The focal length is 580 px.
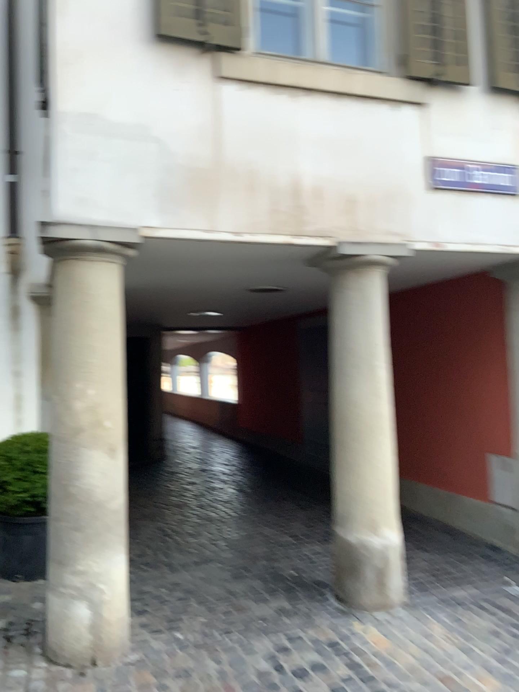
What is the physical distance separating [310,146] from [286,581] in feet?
9.31

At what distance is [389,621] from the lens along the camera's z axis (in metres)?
3.32

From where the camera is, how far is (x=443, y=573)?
4059 mm

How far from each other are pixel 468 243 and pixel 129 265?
2.28m

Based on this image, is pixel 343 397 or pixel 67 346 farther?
pixel 343 397

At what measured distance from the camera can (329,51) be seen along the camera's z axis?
3734 millimetres

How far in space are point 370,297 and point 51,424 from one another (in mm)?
1997

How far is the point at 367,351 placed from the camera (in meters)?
3.56

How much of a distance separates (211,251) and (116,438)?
1295 millimetres

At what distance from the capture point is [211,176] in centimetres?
324

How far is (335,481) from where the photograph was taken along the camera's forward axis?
3598 mm

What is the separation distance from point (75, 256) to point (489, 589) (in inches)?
132

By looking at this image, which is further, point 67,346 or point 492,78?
point 492,78

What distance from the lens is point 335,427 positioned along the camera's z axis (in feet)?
11.9

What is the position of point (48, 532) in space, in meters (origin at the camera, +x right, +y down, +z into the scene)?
(-1.09, 1.01, 2.99)

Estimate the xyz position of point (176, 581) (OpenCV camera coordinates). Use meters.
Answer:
(-0.56, 1.64, 3.90)

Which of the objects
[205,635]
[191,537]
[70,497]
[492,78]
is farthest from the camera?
[191,537]

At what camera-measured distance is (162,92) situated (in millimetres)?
3178

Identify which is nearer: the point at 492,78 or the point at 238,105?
the point at 238,105

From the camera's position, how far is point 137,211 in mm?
3098

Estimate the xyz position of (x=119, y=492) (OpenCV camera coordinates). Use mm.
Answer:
(-714, 787, 2953)

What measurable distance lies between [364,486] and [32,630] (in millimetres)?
2058

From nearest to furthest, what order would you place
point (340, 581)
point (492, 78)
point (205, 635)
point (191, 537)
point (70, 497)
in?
point (70, 497) → point (205, 635) → point (340, 581) → point (492, 78) → point (191, 537)
